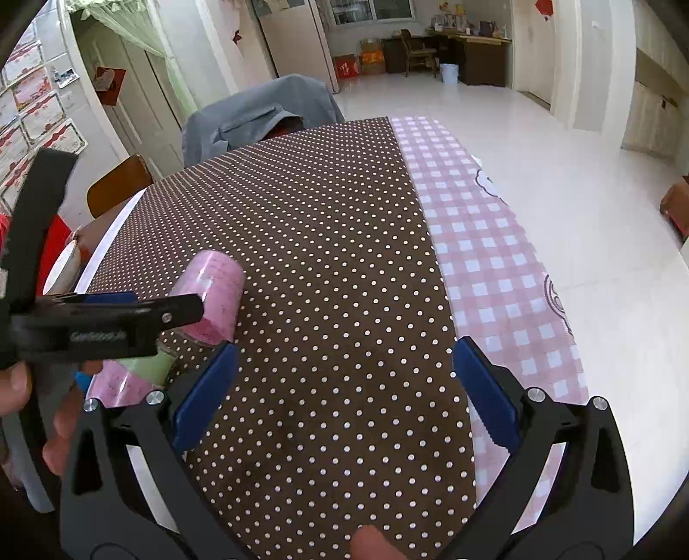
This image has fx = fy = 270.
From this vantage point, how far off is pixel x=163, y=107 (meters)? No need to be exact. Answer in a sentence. From the lens, pixel x=163, y=107 is about 1.50 meters away.
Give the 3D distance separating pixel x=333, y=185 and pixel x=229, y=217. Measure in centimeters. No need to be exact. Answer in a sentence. As the crow flies, pixel x=333, y=185 to pixel x=229, y=217 is 15 centimeters.
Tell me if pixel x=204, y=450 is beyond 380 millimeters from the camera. Nope
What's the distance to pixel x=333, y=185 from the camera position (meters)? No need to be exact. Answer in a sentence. The distance from the camera to pixel x=333, y=185 is 0.32 meters.
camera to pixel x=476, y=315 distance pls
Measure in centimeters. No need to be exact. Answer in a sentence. The camera sees pixel x=476, y=315 at a depth of 18 centimeters.
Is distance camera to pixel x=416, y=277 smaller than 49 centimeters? Yep
